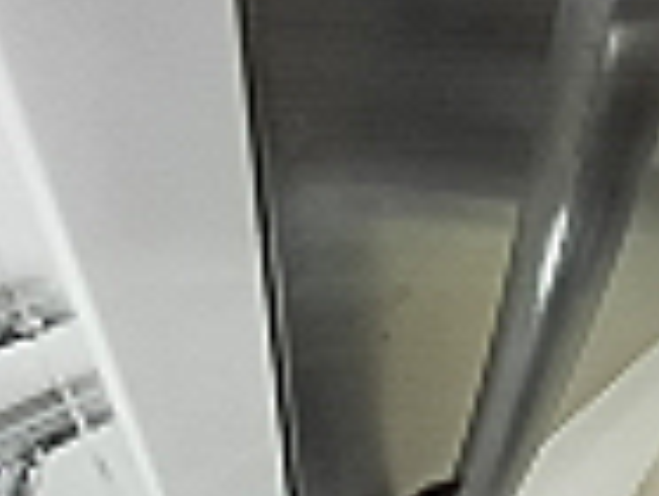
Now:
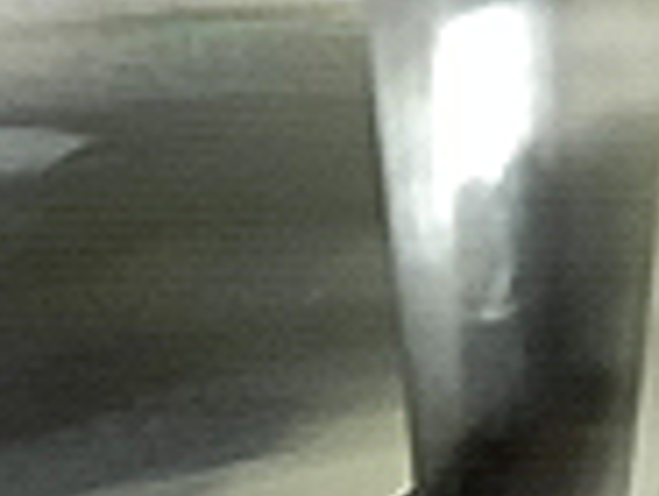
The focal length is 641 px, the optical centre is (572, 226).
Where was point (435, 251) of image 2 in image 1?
moved
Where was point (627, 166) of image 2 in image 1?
moved
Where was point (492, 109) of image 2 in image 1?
out of view
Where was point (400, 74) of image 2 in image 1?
moved
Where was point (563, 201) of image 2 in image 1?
moved
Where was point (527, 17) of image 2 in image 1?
out of view
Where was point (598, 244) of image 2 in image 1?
moved
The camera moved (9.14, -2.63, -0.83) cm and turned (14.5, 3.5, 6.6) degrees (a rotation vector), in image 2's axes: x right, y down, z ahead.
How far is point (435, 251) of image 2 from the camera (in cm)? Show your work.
Match in image 1: it moved, so can't triangulate
Depth ≈ 7.2 cm
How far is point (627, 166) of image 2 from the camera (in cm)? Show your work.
Match in image 1: it moved, so can't triangulate
Depth ≈ 7.4 cm
